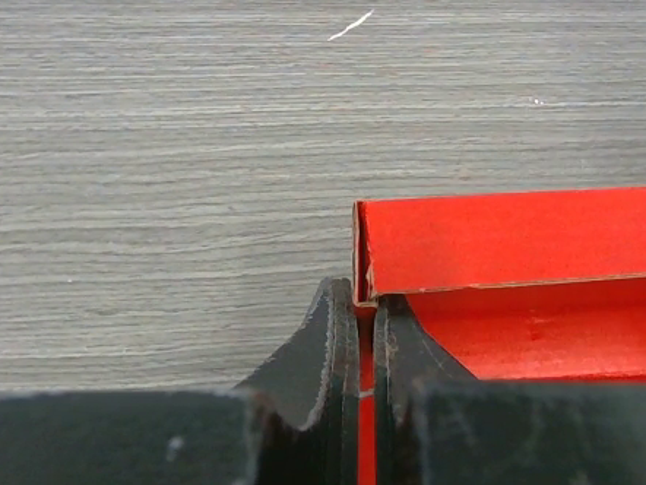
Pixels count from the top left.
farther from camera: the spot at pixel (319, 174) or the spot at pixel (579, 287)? the spot at pixel (319, 174)
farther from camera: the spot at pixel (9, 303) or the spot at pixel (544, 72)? the spot at pixel (544, 72)
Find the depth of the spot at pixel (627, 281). 13.9 cm
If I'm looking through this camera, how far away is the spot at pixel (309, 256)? 20.1 cm
